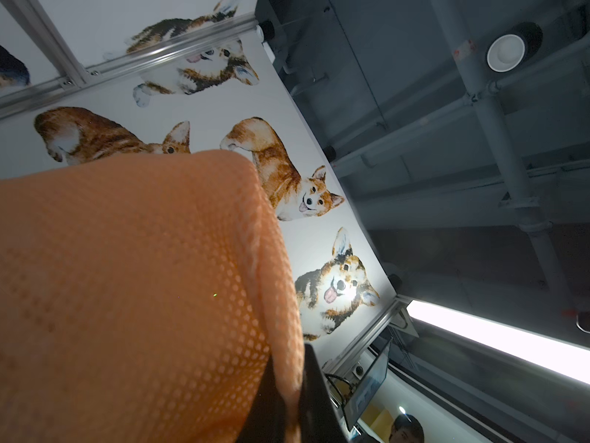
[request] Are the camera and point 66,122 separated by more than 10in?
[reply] Yes.
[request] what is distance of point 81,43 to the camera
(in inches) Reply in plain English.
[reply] From where the picture was taken, point 81,43 is about 21.1in away.
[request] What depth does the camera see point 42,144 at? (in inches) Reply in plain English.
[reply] Along the camera's viewing axis, point 42,144 is 22.9in out.
